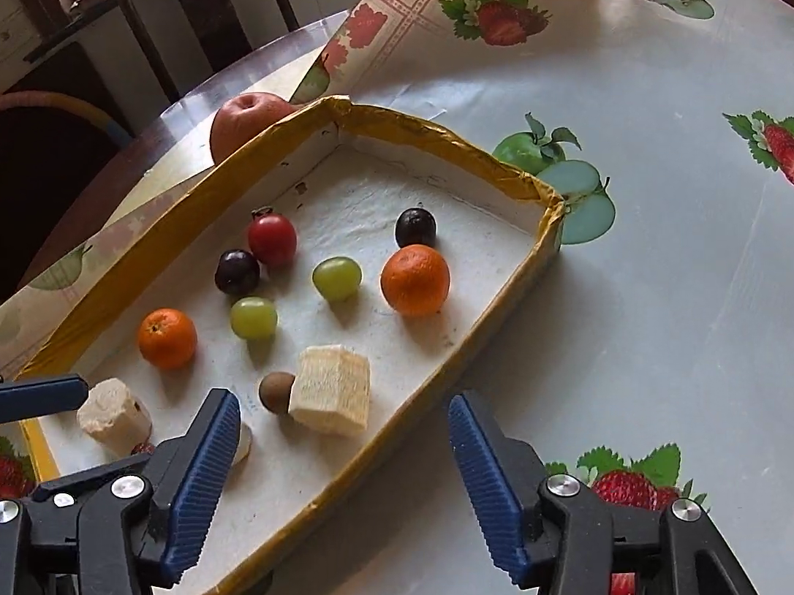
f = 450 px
If y counts upward from the bottom of the image, does max(y of the pale cut chunk located at [331, 387], y of the cherry tomato located at [270, 232]) equal the y of the pale cut chunk located at [331, 387]? Answer: No
Which side of the image centre is crowded by the cherry tomato located at [270, 232], left or right? Answer: Left
To centre the green grape located at [254, 315], which direction would be productive to pan, left or right? Answer: Left
